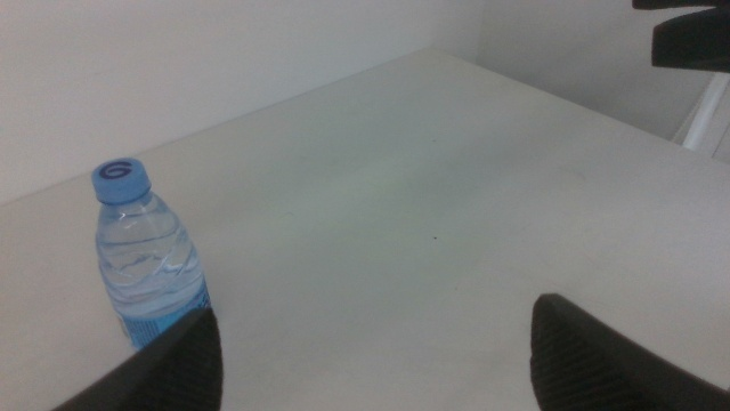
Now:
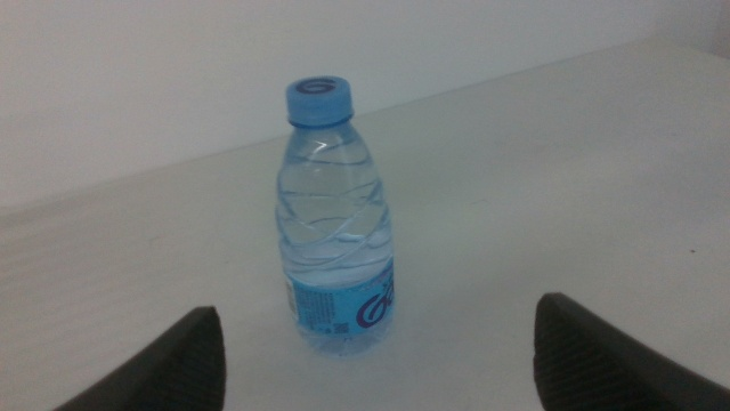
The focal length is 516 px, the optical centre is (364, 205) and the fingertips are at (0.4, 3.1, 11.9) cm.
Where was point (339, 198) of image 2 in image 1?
[150, 242]
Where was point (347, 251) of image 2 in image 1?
[170, 280]
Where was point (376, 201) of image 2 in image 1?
[184, 238]
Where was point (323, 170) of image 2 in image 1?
[132, 226]
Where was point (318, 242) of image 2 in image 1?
[138, 283]
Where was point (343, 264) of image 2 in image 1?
[168, 290]
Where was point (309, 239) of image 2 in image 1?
[129, 281]
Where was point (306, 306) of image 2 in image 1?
[136, 332]
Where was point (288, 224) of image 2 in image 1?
[108, 273]
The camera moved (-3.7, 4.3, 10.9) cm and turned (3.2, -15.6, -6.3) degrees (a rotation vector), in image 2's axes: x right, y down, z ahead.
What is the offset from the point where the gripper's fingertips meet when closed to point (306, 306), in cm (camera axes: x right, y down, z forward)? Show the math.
Same point in image 1: (136, 332)
Lens distortion: small
Corrected for the turn = (136, 332) rotated by (-3.2, 15.6, 6.3) degrees = (274, 335)
Parallax in x = 274 - 306 = -32 px
Pixels from centre = 274 - 364 = -90 px
Depth = (focal length * move right - pixels from centre * move ahead) / parallax = (516 * (-3.7) - (-90) * 10.9) / (-32) = (-1909.2 - (-981)) / (-32) = -928.2 / (-32) = 29.0 cm
Right of the camera = (x - centre x) * depth / focal length = (306 - 364) * 29.0 / 516 = -3.3 cm
Down from the camera = (y - centre y) * depth / focal length = (306 - 205) * 29.0 / 516 = 5.7 cm
From the fingertips = (right, down, depth) - fingertips = (-3.3, 5.7, 29.0) - (0.4, 3.1, 11.9) = (-3.7, 2.6, 17.1) cm
Would the fingertips close on that exact spot? no
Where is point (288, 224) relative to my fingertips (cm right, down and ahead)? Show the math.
Same point in image 1: (108, 273)
Lens distortion: small
Corrected for the turn = (108, 273) rotated by (-3.2, 15.6, 6.3) degrees = (258, 276)
Parallax in y = 276 - 224 = 52 px
Pixels from centre = 276 - 205 = 71 px
Depth = (focal length * move down - pixels from centre * move ahead) / parallax = (516 * 4.3 - 71 * 10.9) / 52 = (2218.8 - 773.9) / 52 = 1444.9 / 52 = 27.8 cm
Right of the camera = (x - centre x) * depth / focal length = (288 - 364) * 27.8 / 516 = -4.1 cm
Down from the camera = (y - centre y) * depth / focal length = (224 - 205) * 27.8 / 516 = 1.0 cm
From the fingertips = (right, down, depth) - fingertips = (-4.1, 1.0, 27.8) - (0.4, 3.1, 11.9) = (-4.5, -2.1, 15.9) cm
Would the fingertips close on that exact spot? no
